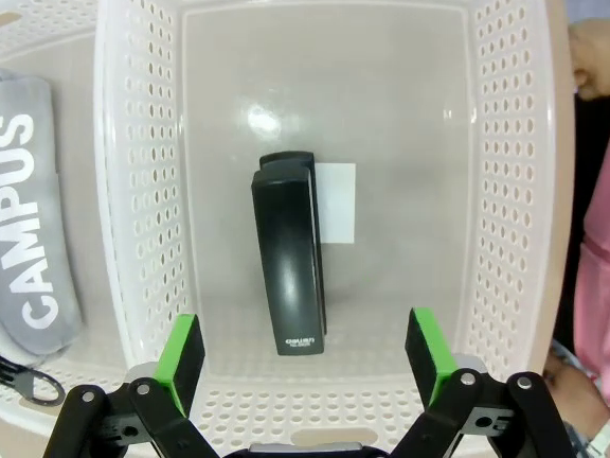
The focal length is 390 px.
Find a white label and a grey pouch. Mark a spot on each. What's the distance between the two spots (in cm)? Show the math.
White label: pixel (338, 205), depth ≈ 23.8 cm
Grey pouch: pixel (17, 235), depth ≈ 21.0 cm
Gap in the image plane ≈ 21.5 cm
Depth gap = 23.8 − 21.0 = 2.8 cm
Total distance = √(gap in the image plane² + depth gap²) = √(21.5² + 2.8²) = 21.7 cm
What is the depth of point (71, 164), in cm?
23.9
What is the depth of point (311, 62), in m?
0.223
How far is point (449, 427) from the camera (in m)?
0.074
